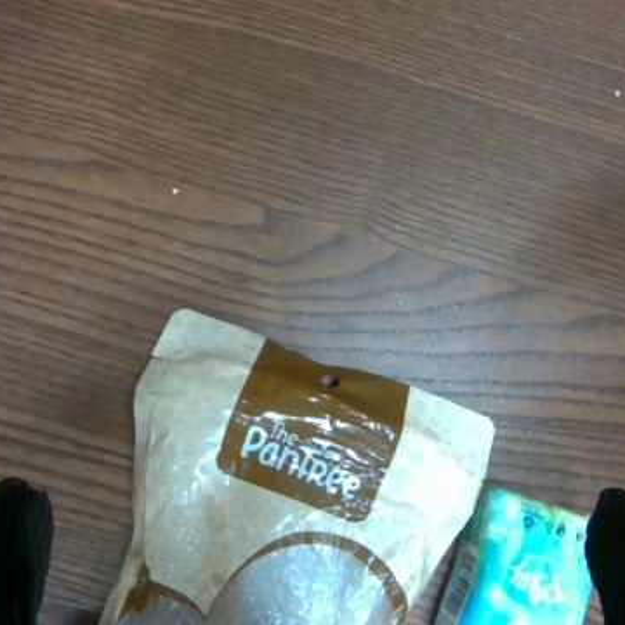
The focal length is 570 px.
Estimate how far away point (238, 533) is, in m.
0.219
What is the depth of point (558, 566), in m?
0.232
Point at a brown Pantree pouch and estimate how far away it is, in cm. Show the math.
Position in the image: (309, 466)
Edge pixels: (137, 464), (436, 564)
Size in pixels = sqrt((436 - 137)**2 + (564 - 464)**2) = 315 px
True size ~ 13.3 cm
Distance from the camera = focal length * true size / size in pixels = 570 * 13.3 / 315 = 24.1 cm
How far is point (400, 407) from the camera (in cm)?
24.6
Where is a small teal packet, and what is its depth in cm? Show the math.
Position in the image: (518, 584)
Edge pixels: (457, 553), (588, 593)
Size in pixels = sqrt((588 - 457)**2 + (593 - 553)**2) = 137 px
True size ~ 5.5 cm
Distance from the camera = focal length * true size / size in pixels = 570 * 5.5 / 137 = 22.9 cm
